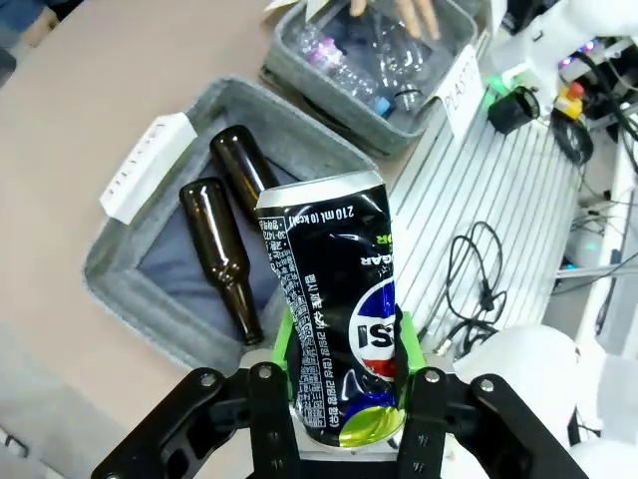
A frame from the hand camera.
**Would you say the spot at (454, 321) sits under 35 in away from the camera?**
yes

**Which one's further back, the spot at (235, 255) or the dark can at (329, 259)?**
Farther: the spot at (235, 255)

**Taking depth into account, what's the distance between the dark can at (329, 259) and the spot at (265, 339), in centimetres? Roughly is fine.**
That's roughly 31 cm.

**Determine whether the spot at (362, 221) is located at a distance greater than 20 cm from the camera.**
no

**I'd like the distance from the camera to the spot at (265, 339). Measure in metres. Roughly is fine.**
0.41 m from the camera.

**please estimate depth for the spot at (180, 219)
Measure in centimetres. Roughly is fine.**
That's 42 cm.

